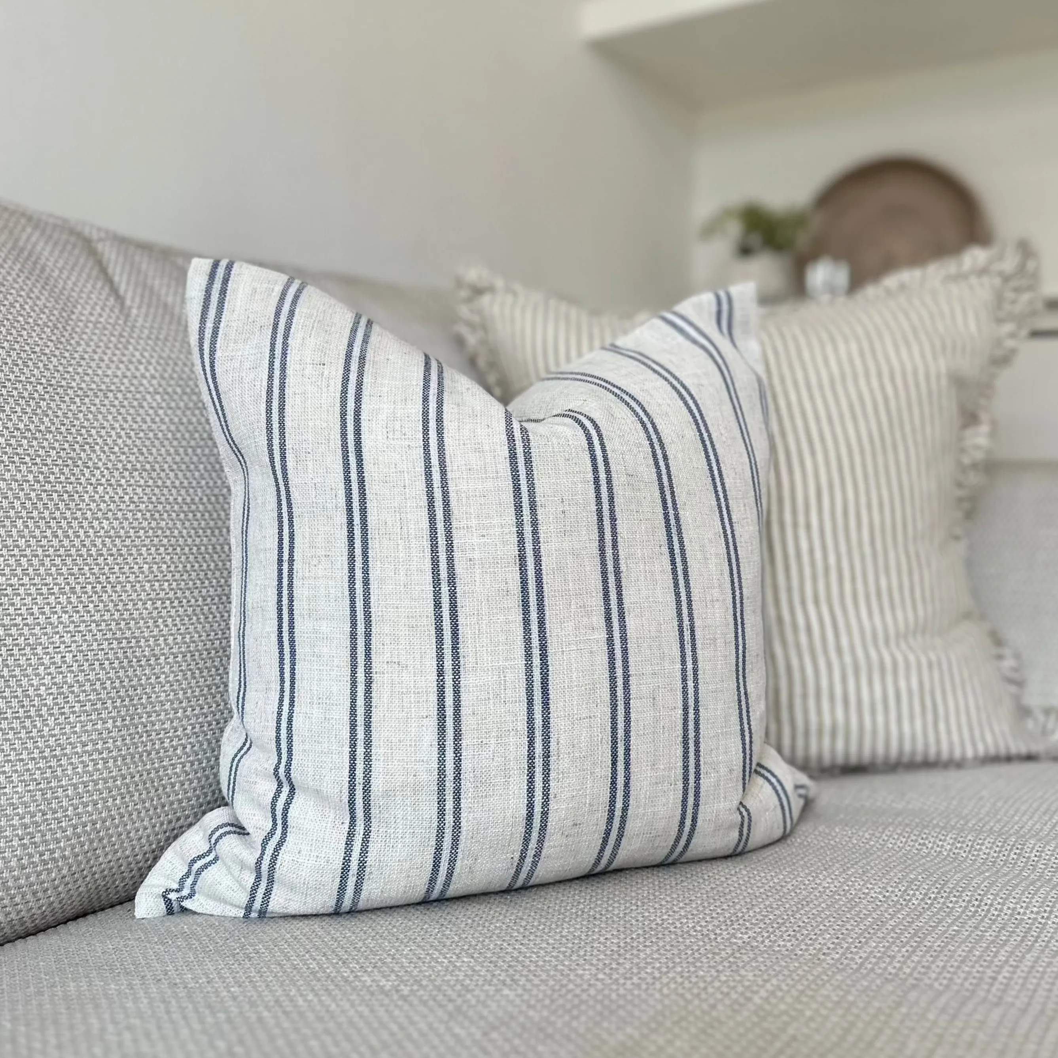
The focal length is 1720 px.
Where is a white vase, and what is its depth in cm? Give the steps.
Location: (765, 274)
Edge pixels: (728, 262), (795, 284)
Span in pixels = √((795 - 728)² + (284 - 262)²) = 71 px
Physical span ≈ 11.7 cm
Depth = focal length · physical span / span in pixels = 1720 · 11.7 / 71 = 283.4 cm
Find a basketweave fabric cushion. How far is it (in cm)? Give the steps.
Location: (480, 610)
Edge pixels: (364, 906), (703, 298)
Span in pixels = √((703 - 364)² + (906 - 298)²) = 696 px
Physical span ≈ 56.6 cm
Depth = focal length · physical span / span in pixels = 1720 · 56.6 / 696 = 139.9 cm
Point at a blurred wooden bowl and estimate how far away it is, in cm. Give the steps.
Location: (893, 219)
Edge pixels: (809, 234), (980, 204)
Span in pixels = √((980 - 809)² + (234 - 204)²) = 174 px
Physical span ≈ 29.7 cm
Depth = focal length · physical span / span in pixels = 1720 · 29.7 / 174 = 293.6 cm
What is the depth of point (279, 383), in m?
1.39
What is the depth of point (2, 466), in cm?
141.4
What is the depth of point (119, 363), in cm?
151.0
